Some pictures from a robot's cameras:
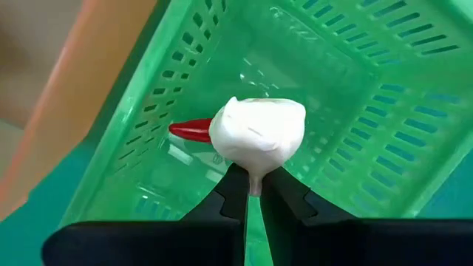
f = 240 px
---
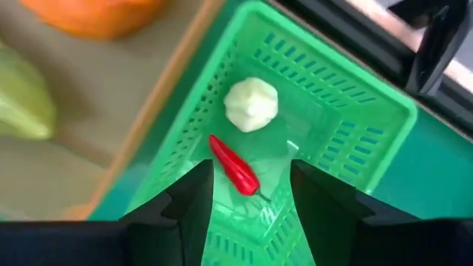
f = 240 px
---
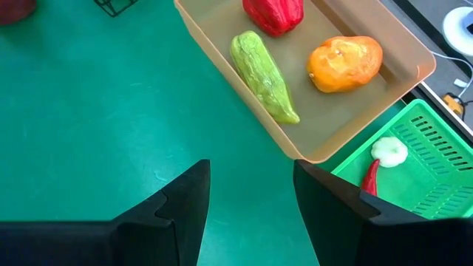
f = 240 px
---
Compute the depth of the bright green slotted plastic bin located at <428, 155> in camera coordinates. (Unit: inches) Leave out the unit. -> 11.0
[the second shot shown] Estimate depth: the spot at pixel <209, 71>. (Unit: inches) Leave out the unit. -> 4.7
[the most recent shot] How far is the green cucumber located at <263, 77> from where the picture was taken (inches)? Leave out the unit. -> 10.5
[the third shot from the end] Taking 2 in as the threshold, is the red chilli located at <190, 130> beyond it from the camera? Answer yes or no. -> yes
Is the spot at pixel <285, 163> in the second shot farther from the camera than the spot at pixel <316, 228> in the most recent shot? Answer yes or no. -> yes
